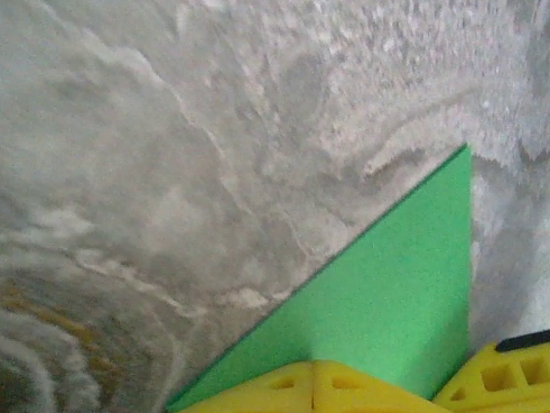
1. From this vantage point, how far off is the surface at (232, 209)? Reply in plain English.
Measured from the camera, the surface at (232, 209) is 2.7 inches away.
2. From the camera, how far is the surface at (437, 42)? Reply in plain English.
From the lens, the surface at (437, 42) is about 3.6 inches away.
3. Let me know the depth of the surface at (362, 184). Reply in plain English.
The depth at the surface at (362, 184) is 3.5 inches.
